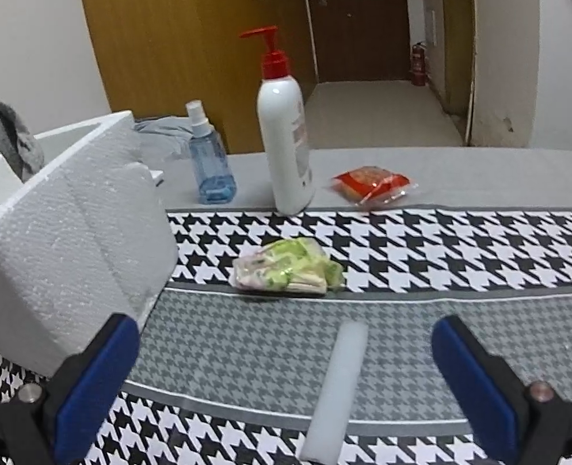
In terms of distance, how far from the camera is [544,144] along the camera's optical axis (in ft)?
3.49

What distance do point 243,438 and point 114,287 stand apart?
5.75 inches

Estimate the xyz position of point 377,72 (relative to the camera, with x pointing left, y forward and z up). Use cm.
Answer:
(-100.8, 347.7, 173.4)

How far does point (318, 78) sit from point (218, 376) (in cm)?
391.1

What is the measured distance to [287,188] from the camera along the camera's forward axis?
37.0 centimetres

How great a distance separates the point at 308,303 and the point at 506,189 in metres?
0.28

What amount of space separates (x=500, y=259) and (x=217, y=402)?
270 mm

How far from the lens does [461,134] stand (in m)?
2.20

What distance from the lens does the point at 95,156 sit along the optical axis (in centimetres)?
22.6

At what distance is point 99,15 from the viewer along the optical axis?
121.1 cm

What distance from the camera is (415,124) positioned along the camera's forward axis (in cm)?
245.4

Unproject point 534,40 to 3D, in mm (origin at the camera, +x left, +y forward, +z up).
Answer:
(-896, 887, 673)

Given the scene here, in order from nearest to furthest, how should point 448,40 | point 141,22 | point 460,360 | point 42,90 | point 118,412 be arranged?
point 460,360, point 118,412, point 42,90, point 141,22, point 448,40

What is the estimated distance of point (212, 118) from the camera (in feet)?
4.81

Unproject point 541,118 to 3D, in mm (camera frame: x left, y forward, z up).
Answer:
(-959, 1010, 413)

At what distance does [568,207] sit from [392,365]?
0.30 metres

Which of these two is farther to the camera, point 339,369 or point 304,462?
point 339,369

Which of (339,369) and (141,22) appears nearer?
(339,369)

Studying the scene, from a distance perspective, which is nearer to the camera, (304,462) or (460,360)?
(460,360)

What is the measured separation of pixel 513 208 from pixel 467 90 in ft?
8.38

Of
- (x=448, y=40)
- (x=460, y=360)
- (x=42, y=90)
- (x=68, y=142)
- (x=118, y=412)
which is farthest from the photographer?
(x=448, y=40)

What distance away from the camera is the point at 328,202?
0.40 metres

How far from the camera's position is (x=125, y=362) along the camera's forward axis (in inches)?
3.78
